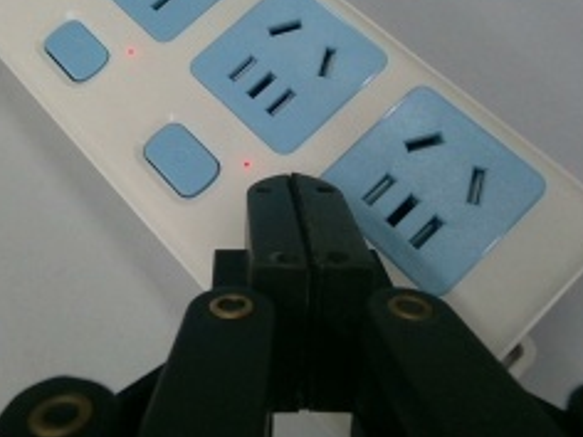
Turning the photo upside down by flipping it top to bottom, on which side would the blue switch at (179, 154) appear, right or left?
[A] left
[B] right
[A] left

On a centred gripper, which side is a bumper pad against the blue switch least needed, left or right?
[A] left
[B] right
[B] right

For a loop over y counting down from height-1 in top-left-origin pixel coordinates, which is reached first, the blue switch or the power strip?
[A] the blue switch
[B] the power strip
[A] the blue switch

